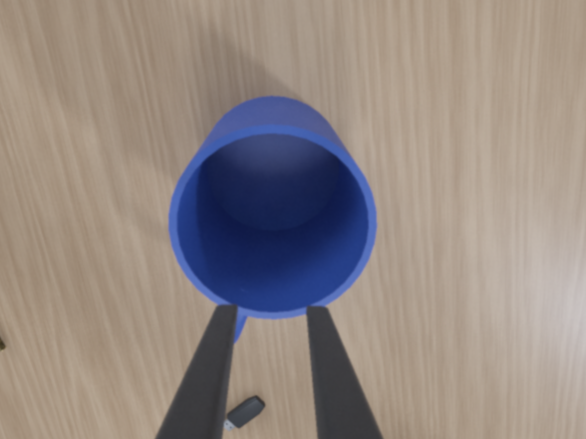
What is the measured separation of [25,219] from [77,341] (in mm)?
82

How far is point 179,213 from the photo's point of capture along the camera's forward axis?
181 millimetres

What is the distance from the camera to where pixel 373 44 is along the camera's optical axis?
0.243 m

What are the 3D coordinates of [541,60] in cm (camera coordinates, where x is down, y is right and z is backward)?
(-8.0, 12.4, -24.9)

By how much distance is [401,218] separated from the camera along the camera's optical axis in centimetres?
27.5

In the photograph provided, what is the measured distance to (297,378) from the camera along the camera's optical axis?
31.0 centimetres

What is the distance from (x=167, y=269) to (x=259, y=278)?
87 mm

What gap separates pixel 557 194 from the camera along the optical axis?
0.274 m

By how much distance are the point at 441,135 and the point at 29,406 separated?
30.1cm

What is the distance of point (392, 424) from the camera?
0.325 meters

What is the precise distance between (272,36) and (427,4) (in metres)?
0.076

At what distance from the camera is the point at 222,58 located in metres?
0.242

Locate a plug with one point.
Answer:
(244, 412)

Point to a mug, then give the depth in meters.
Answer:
(272, 212), 0.267 meters

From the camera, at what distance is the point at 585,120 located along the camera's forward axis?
26.0 centimetres

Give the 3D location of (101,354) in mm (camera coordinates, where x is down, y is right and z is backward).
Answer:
(83, -118, -299)
